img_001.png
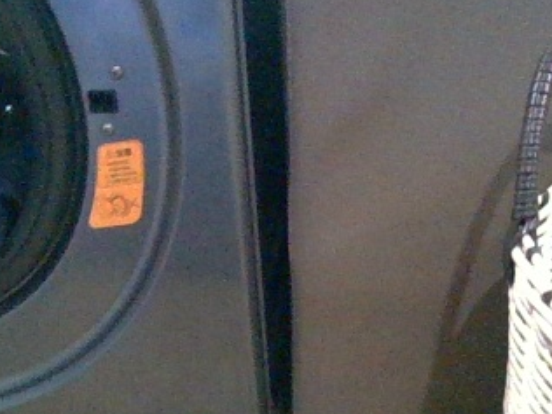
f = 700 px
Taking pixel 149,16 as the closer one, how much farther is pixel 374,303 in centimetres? Around 8.7 cm
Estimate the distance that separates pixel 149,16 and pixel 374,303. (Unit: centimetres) Around 21.6 cm
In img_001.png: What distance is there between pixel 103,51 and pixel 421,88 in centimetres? Around 16.4 cm
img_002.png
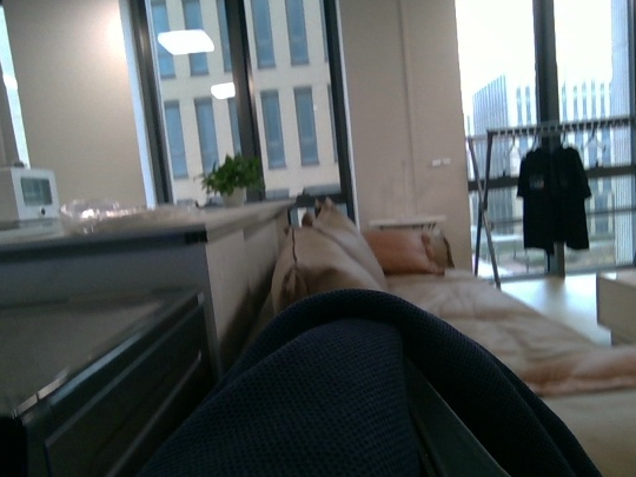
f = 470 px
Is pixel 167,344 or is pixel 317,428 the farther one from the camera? Pixel 167,344
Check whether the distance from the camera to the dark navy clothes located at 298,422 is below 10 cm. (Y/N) Y
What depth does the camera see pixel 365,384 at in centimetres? Around 7.5 cm
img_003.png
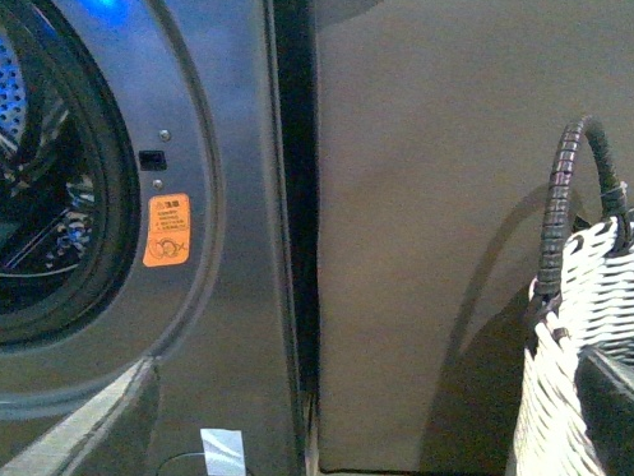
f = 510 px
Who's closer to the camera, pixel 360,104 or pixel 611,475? Pixel 611,475
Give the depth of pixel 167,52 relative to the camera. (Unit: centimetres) Around 32.1 cm
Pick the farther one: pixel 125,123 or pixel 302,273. Pixel 302,273
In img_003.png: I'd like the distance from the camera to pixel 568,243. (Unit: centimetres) Around 30.3 cm
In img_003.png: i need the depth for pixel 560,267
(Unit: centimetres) Around 24.3 cm
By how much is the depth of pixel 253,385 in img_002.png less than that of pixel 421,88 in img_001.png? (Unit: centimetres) 29.3 cm
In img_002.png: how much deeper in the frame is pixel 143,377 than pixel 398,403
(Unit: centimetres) Around 47.6 cm
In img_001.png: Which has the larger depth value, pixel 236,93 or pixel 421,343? Pixel 421,343
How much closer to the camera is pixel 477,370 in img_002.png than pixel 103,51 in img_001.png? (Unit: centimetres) 27.7 cm
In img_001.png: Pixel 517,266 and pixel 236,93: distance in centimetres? Around 16.6 cm
